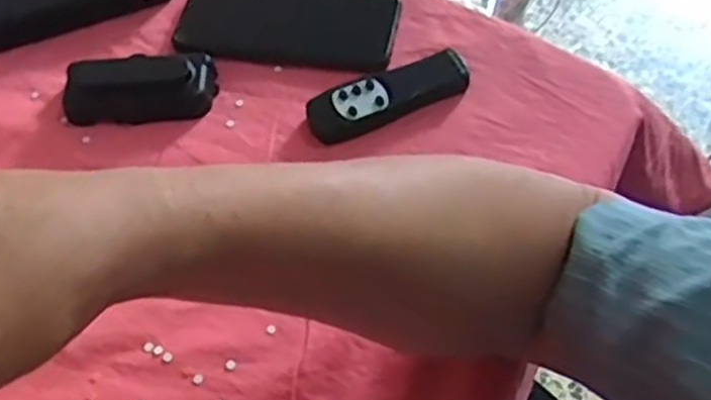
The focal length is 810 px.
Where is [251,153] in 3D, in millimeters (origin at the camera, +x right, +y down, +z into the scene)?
(-71, -32, 550)

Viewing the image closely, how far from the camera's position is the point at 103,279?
0.239 metres

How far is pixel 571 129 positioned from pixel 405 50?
0.131 m

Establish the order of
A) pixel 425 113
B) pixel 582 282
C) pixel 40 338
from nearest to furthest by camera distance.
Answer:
pixel 40 338 → pixel 582 282 → pixel 425 113

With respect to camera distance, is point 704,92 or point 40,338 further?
point 704,92

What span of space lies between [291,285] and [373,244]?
0.036 metres

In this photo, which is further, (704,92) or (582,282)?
(704,92)

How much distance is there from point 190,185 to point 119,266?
39 millimetres

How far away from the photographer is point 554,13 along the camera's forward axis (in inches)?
69.60

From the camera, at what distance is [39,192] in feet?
0.779

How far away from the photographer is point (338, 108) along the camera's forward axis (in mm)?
551

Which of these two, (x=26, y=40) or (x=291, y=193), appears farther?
(x=26, y=40)

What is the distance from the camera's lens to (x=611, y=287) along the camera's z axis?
355mm

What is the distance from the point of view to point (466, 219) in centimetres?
36.2

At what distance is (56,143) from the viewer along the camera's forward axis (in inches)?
21.83

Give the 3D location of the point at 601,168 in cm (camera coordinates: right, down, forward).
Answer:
(15.9, -2.1, 53.1)

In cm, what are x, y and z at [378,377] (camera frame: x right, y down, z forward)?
(1.2, 9.9, 45.3)

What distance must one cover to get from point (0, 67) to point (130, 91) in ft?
0.377

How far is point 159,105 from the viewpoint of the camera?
566 mm

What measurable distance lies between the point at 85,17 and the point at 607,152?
1.304 ft

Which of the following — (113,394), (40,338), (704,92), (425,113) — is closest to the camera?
(40,338)

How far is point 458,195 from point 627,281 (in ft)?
0.263

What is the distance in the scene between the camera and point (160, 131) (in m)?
0.563
